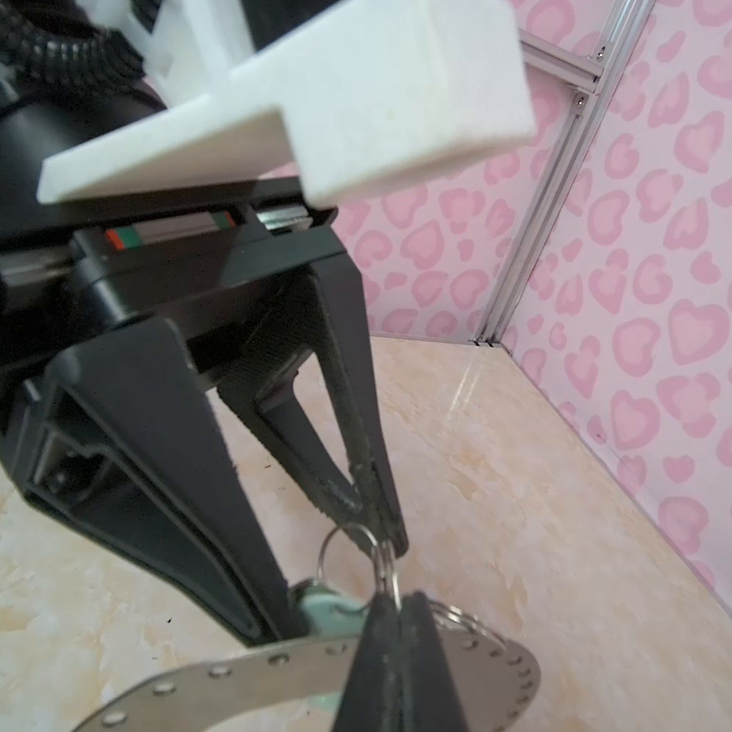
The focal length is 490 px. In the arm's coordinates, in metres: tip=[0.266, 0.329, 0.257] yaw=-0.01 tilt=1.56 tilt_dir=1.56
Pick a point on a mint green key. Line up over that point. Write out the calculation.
Mint green key: at (329, 607)
Spot straight below the gripper: below the image
Gap right in the image ≈ -0.011 m
Gap up in the image ≈ 0.011 m
Image right, in the arm's axes = (cos(yaw), sin(yaw)) = (cos(-0.01), sin(-0.01)) = (1.000, -0.010)
Image up, in the arm's axes = (-sin(yaw), cos(yaw)) = (0.010, 1.000)
Move = gap right × image right + gap up × image up = -0.011 × (1.000, -0.010) + 0.011 × (0.010, 1.000) = (-0.011, 0.011) m
Target = tip + move = (0.266, 0.329) + (-0.011, 0.011) = (0.255, 0.340) m
Distance to move = √((-0.011)² + 0.011²) = 0.016 m
Lined up already (within 0.02 m)? 0.016 < 0.02, so yes
